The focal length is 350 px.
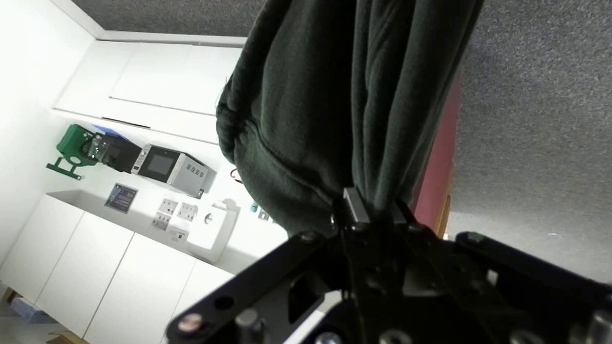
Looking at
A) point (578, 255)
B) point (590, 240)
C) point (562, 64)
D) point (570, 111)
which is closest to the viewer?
point (562, 64)

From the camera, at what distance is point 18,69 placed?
8.603 feet

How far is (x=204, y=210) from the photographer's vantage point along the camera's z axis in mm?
2539

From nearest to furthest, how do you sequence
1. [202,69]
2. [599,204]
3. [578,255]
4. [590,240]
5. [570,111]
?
[570,111] < [202,69] < [599,204] < [590,240] < [578,255]

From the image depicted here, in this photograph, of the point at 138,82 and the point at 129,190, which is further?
the point at 129,190

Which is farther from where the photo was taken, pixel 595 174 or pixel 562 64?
pixel 595 174

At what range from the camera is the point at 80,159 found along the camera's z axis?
120.15 inches

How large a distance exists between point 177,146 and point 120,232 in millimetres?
762

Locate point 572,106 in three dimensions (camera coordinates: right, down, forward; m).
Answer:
(1.511, -0.375, 1.991)

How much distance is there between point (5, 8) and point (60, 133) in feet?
3.251

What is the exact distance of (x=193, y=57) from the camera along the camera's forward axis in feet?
8.277

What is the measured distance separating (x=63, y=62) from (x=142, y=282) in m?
2.017

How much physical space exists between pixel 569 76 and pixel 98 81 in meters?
3.225

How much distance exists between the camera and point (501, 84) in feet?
6.663

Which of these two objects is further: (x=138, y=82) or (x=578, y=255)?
(x=578, y=255)

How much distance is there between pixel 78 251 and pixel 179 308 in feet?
3.461

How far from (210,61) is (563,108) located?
224.7 cm

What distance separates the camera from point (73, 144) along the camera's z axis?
291.7 cm

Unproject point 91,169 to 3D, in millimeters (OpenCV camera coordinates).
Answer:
(-2036, -25, 3262)

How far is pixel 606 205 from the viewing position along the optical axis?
2959 mm

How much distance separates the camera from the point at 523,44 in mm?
1715

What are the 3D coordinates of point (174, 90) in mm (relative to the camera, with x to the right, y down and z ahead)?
(-939, -578, 2452)

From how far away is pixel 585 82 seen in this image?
5.902 ft
